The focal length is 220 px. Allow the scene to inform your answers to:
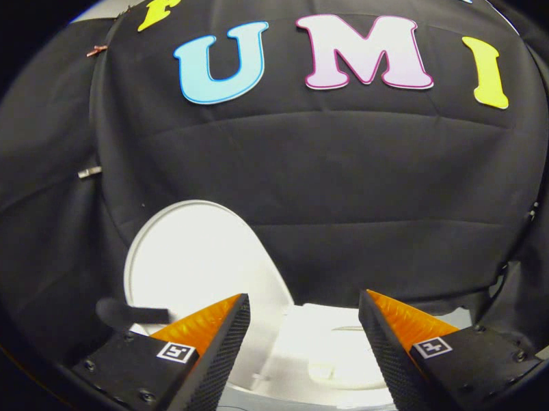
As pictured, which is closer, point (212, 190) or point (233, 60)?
point (233, 60)

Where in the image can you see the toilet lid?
(189, 254)

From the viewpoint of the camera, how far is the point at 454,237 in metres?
0.597

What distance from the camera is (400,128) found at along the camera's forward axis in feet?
1.700

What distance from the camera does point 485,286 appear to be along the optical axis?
25.12 inches

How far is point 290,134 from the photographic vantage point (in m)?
0.620

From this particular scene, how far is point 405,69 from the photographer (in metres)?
0.427

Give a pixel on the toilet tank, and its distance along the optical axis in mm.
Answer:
(332, 343), 437 mm

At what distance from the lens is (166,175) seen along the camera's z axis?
79.3 cm

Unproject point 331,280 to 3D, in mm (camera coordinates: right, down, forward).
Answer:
(217, 340, 818)

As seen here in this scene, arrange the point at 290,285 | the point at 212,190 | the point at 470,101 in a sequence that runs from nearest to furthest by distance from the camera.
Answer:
the point at 470,101, the point at 212,190, the point at 290,285

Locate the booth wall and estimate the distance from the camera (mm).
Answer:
(338, 179), 640 mm

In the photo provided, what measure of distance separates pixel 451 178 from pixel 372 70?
1.441 feet

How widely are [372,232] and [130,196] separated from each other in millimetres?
1032

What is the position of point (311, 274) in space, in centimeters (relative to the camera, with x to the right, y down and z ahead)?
(13.9, 31.2, 83.0)

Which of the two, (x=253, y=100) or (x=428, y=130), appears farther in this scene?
(x=253, y=100)

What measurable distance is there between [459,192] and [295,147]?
0.550 metres

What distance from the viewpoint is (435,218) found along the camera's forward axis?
59.6 centimetres

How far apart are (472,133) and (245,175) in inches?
29.20

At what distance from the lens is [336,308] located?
536mm
